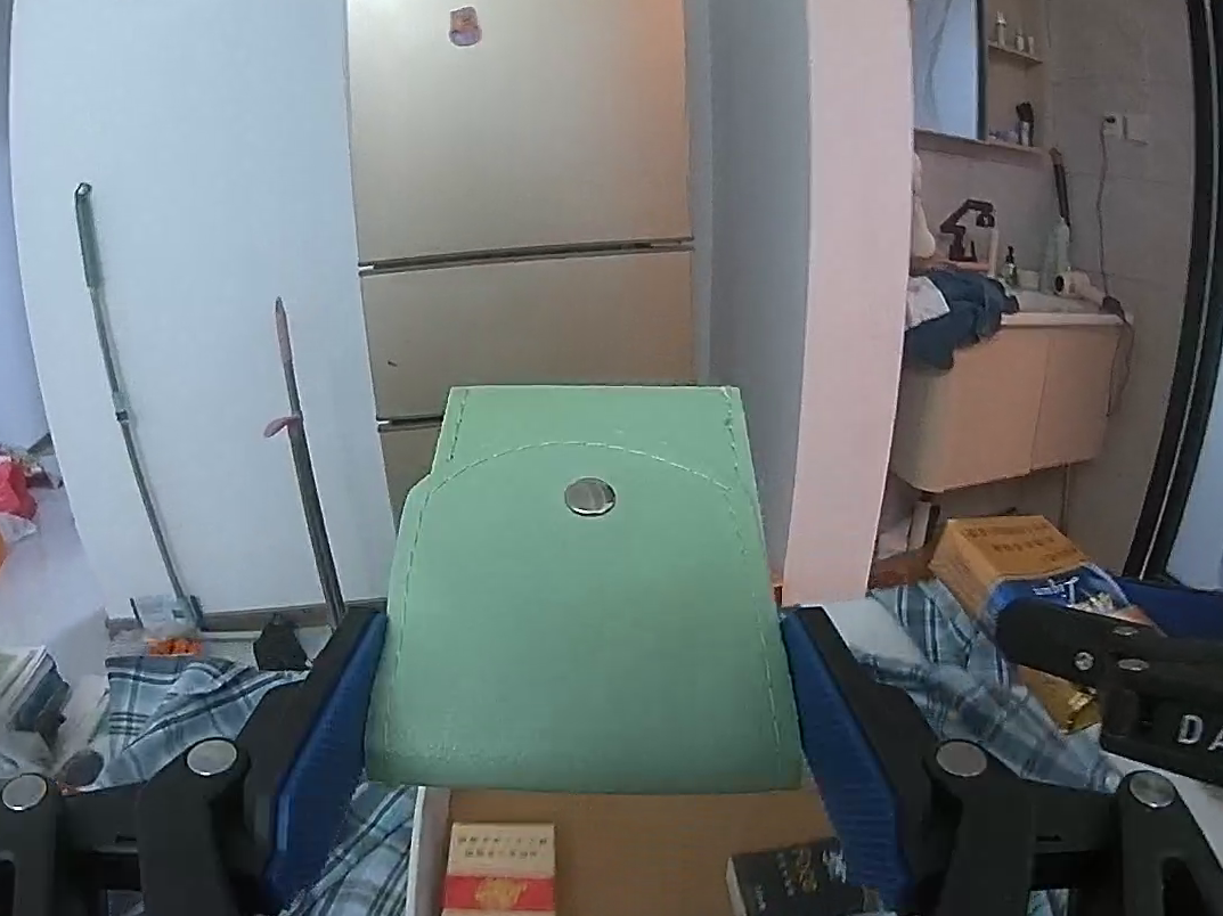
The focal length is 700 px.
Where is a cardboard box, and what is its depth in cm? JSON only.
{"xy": [641, 865], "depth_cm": 33.1}
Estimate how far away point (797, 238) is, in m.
1.261
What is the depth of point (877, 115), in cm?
115.0
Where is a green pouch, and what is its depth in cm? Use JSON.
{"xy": [559, 649], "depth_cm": 10.9}
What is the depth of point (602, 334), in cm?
110.9
